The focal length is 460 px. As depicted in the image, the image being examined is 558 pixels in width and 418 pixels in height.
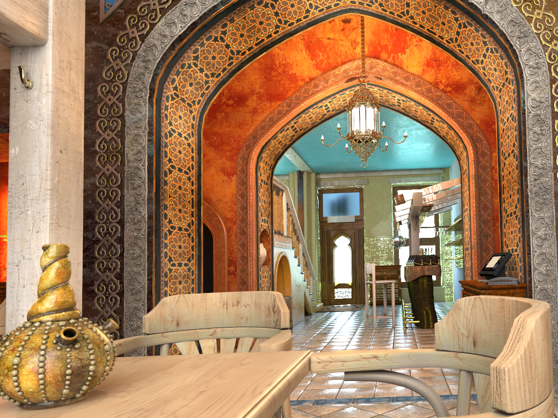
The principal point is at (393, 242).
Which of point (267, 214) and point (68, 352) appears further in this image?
point (267, 214)

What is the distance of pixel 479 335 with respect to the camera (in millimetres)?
1296

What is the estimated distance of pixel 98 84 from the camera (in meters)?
4.56

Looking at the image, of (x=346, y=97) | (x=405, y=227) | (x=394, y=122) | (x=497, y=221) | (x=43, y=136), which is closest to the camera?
(x=43, y=136)

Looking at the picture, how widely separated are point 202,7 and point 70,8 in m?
2.19

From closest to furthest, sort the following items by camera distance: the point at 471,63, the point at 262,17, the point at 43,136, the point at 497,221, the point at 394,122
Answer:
the point at 43,136 < the point at 262,17 < the point at 471,63 < the point at 497,221 < the point at 394,122

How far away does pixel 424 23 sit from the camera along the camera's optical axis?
5314 millimetres

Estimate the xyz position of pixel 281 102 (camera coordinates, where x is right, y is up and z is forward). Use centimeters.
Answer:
(-187, 235, 778)

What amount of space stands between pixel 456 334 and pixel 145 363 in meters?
0.92

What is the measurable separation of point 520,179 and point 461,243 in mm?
7749

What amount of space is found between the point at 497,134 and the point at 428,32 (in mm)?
1458

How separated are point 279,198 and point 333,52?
11.1ft

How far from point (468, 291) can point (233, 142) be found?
484cm

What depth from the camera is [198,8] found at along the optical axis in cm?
447

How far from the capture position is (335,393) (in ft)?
15.3

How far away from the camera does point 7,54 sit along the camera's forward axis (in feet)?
8.06

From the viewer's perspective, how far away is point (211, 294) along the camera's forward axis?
2176 millimetres

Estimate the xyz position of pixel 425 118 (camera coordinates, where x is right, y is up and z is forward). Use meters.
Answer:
(0.59, 2.24, 8.41)

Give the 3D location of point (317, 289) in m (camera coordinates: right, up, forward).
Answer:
(-2.39, -1.56, 15.38)

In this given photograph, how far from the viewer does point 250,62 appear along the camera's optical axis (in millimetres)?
5693

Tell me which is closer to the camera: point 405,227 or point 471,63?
point 471,63

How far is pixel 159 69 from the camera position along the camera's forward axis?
4550mm

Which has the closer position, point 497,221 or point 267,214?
point 497,221
